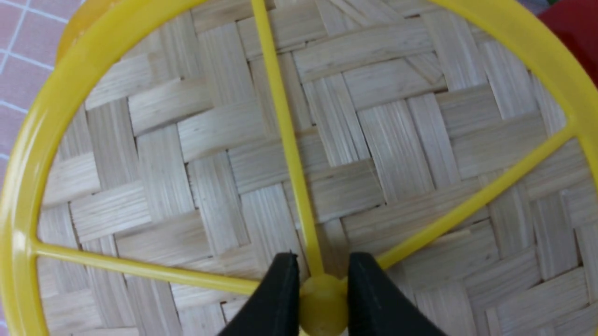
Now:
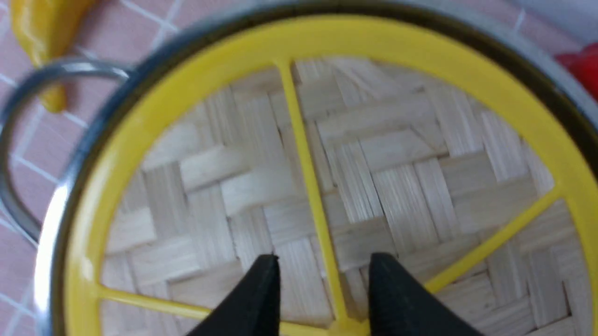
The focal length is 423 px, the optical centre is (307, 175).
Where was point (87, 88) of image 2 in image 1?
hidden
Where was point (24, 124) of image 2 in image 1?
hidden
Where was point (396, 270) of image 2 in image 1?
on the gripper
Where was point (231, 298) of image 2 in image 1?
on the gripper
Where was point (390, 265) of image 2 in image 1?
on the gripper
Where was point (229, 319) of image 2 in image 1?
on the gripper
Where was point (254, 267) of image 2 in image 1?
on the gripper
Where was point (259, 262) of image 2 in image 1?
on the gripper
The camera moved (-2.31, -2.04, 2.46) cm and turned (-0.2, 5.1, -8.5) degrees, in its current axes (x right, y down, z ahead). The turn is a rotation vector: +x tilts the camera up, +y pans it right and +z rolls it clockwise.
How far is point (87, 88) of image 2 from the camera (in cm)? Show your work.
Same point in image 1: hidden, so can't triangulate
Estimated depth ≈ 30.6 cm
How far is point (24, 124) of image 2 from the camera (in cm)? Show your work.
Same point in image 1: hidden, so can't triangulate
Estimated depth ≈ 31.1 cm
